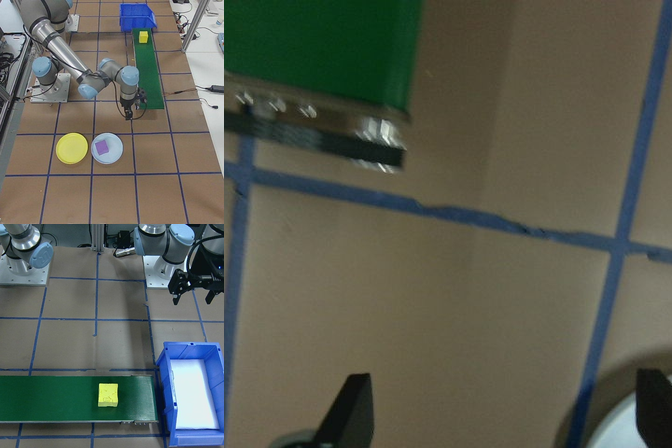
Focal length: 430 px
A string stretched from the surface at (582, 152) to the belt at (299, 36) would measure 0.181 m.
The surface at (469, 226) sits 0.284 m from the camera.
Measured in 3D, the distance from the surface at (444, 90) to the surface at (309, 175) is 0.100 m.
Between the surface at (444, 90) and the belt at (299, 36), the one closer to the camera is the belt at (299, 36).
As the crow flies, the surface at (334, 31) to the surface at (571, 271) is 0.203 m.
